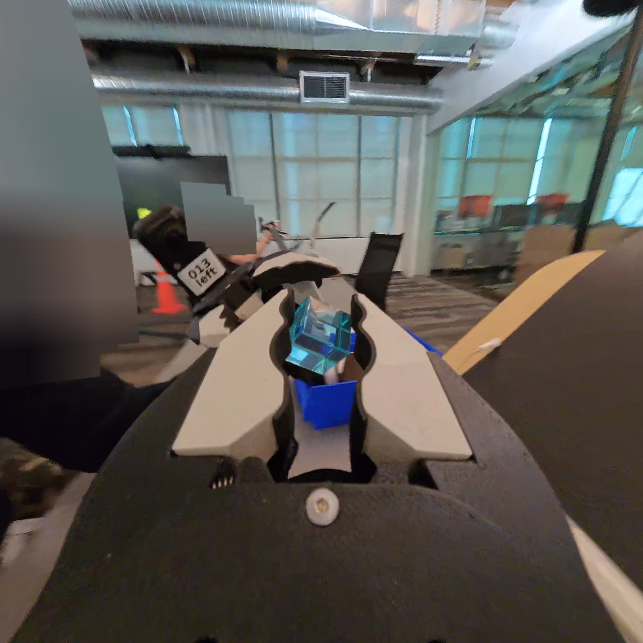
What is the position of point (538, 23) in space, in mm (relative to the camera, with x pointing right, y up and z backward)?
(2066, 2840, -2575)

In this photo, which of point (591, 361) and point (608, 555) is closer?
point (608, 555)

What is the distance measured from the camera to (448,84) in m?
3.88

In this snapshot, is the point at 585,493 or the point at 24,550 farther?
the point at 24,550

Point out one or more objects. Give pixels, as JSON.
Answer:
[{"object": "clear blue cube", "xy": [318, 339]}]

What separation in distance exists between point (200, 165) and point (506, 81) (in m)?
3.59

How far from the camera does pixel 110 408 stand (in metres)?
0.38

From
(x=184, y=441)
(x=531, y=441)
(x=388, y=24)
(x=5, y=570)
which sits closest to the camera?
(x=184, y=441)

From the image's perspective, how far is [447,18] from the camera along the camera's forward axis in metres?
2.61

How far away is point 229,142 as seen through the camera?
14.697 ft

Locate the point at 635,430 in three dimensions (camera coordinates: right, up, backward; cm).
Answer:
(20.9, -7.2, -17.9)

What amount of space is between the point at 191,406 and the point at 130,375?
2.53 meters

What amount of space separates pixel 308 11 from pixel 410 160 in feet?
9.82

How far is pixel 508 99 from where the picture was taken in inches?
151.15

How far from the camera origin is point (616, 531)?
157mm

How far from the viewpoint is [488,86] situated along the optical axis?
321.2 centimetres

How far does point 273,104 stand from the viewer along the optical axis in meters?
3.94

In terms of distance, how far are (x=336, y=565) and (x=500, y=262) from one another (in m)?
5.60
